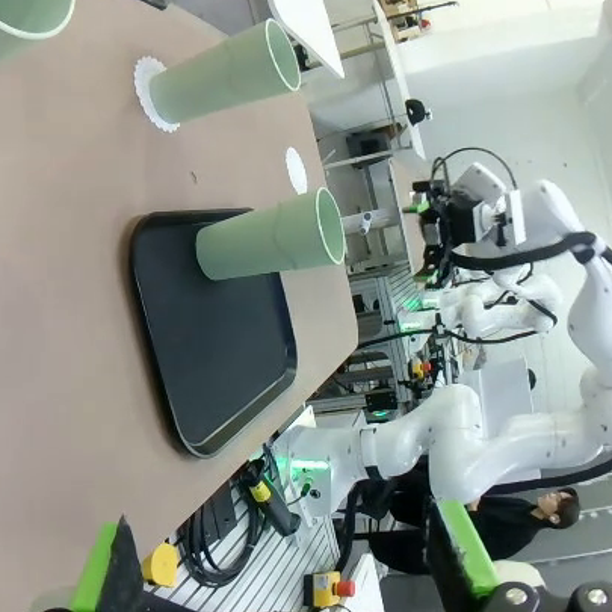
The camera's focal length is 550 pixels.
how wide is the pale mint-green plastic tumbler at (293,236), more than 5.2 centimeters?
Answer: yes
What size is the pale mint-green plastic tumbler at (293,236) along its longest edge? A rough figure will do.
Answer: 17 centimeters
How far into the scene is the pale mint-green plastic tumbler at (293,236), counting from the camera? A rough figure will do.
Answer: 56 centimeters
